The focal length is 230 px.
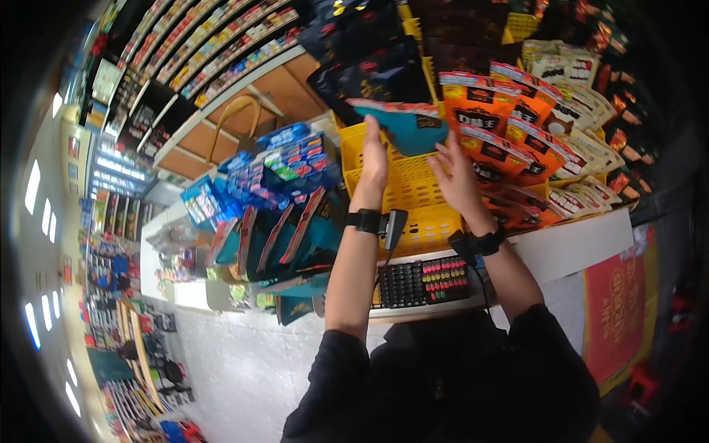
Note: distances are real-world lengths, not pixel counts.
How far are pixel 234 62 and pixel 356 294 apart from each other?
1.832 m

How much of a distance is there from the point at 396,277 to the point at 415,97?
45.9cm

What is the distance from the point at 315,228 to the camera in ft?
1.438

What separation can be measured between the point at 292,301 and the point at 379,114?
562 mm

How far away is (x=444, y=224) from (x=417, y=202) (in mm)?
117

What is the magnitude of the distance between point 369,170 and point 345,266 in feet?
0.514

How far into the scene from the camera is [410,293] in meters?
0.533

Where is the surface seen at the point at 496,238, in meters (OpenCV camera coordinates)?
(0.213, 0.023, 0.318)

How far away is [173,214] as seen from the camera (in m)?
1.303

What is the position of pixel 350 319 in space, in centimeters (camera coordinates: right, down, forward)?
(-2.0, 15.0, 33.4)

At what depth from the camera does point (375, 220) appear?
0.369 m

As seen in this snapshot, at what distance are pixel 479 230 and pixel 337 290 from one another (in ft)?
0.803

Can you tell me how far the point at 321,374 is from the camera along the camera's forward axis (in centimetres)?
25.7

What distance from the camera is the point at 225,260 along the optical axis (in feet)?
1.749

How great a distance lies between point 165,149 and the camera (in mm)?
1702

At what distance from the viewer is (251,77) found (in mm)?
1296

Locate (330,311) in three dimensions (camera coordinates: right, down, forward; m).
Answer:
(-0.052, 0.139, 0.339)

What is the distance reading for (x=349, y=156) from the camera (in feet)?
1.786
